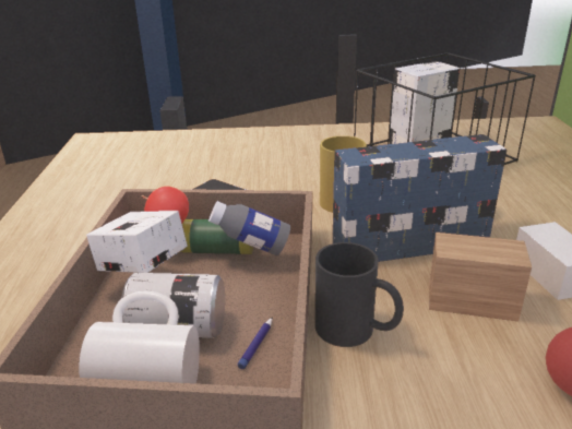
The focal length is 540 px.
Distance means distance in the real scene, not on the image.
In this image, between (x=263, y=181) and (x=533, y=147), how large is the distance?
22.43 inches

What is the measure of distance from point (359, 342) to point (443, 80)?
1.965ft

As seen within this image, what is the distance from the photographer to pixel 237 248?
77.7 centimetres

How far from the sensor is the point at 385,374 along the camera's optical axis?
0.594 meters

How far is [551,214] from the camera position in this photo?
89.3 centimetres

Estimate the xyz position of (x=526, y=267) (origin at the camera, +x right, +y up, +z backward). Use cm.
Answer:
(27.6, -6.1, -62.9)

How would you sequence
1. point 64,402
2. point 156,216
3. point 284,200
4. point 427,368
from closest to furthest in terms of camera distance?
point 64,402
point 427,368
point 156,216
point 284,200

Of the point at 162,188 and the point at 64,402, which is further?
the point at 162,188

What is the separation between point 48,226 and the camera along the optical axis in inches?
35.08

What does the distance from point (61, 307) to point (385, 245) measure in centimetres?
43.7

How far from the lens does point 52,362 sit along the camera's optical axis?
2.003 feet

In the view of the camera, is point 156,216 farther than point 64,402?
Yes

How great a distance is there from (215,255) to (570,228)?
0.550 meters

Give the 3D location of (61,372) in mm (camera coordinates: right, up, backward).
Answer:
(-253, -179, -598)

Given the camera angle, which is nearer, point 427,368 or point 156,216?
point 427,368

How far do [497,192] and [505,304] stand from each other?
17.9cm

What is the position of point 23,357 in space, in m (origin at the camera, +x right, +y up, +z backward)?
(-0.273, -0.149, -0.549)

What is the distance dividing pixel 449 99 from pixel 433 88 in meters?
0.050

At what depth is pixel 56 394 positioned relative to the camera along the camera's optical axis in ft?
1.625

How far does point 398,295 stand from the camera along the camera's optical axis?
59.2 centimetres

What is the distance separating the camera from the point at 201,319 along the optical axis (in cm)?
60.3

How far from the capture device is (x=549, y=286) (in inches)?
28.07

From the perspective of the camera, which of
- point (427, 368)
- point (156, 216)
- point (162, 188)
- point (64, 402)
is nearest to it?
point (64, 402)
